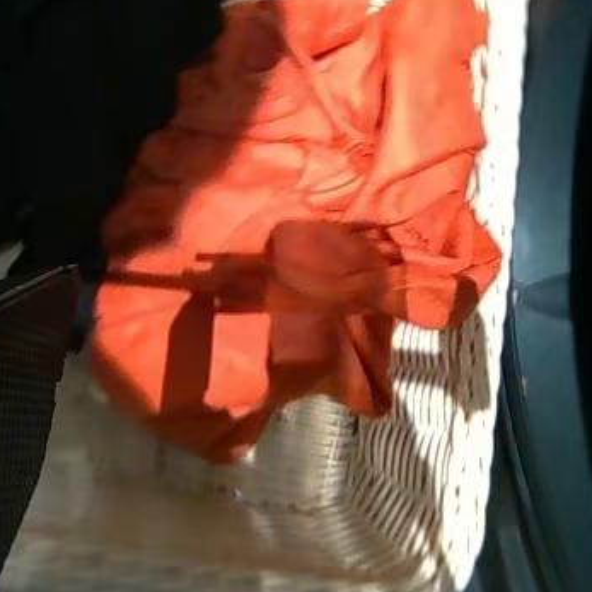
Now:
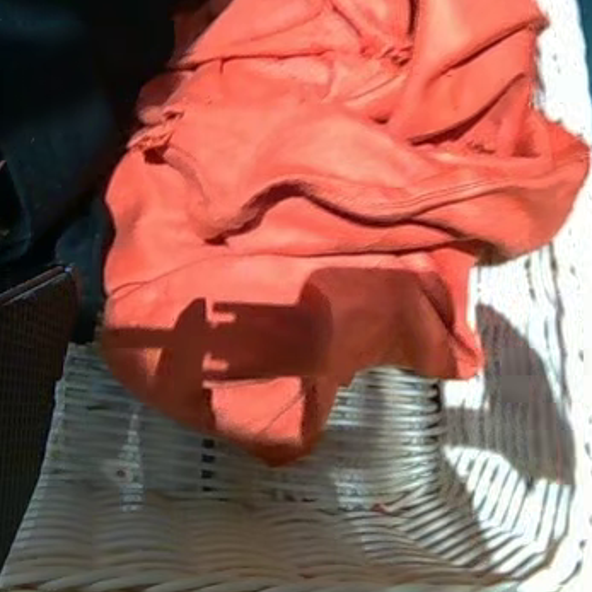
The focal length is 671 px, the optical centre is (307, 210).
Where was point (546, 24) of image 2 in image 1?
[487, 143]
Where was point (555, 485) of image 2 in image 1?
[429, 512]
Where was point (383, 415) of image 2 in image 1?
[309, 431]
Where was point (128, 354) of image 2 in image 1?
[110, 368]
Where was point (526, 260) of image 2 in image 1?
[440, 331]
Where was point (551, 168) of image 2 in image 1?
[468, 268]
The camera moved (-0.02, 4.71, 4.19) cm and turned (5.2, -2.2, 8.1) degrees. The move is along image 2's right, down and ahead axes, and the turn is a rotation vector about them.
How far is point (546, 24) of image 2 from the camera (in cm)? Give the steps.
In image 1: (487, 143)
Lens distortion: small
Corrected for the turn = (487, 143) rotated by (-5.2, 2.2, -8.1) degrees = (507, 177)
Shift in y = 177 − 24 = 153 px
Pixels from centre = 177 − 210 = -33 px
Depth = (focal length × move down − pixels from centre × move ahead) ÷ shift = (671 × 4.71 − (-33) × 4.19) ÷ 153 = (3160.41 − (-138.27)) ÷ 153 = 3298.68 ÷ 153 = 21.6 cm
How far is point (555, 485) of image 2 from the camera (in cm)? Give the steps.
In image 1: (429, 512)
Lens distortion: small
Corrected for the turn = (429, 512) rotated by (-5.2, 2.2, -8.1) degrees = (510, 568)
Shift in y = 568 − 485 = 83 px
Pixels from centre = 568 − 210 = 358 px
Depth = (focal length × move down − pixels from centre × move ahead) ÷ shift = (671 × 4.71 − 358 × 4.19) ÷ 83 = (3160.41 − 1500.02) ÷ 83 = 1660.39 ÷ 83 = 20.0 cm
